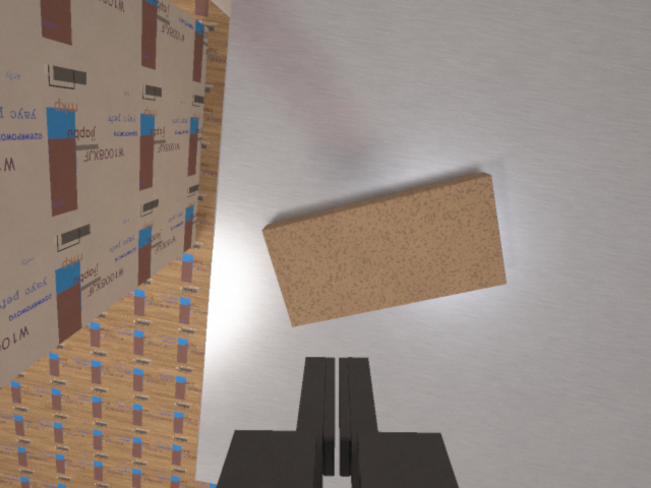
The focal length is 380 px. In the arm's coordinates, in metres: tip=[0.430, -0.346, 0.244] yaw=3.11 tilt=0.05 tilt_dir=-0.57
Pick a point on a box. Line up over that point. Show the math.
Box: pixel (389, 250)
Where the gripper would land: (348, 197)
Gap right in the picture ≈ 0.037 m
Gap up in the picture ≈ -0.045 m
Picture right, in the arm's axes = (cos(yaw), sin(yaw)) = (cos(3.11), sin(3.11)) = (-1.000, 0.032)
Picture up, in the arm's axes = (-sin(yaw), cos(yaw)) = (-0.032, -1.000)
Move = gap right × picture right + gap up × picture up = 0.037 × (-1.000, 0.032) + (-0.045) × (-0.032, -1.000) = (-0.036, 0.046) m
Goal = tip + move = (0.430, -0.346) + (-0.036, 0.046) = (0.394, -0.300) m
Distance to move = √((-0.036)² + 0.046²) = 0.058 m
Already lined up (within 0.02 m)? 0.058 ≥ 0.02, so no
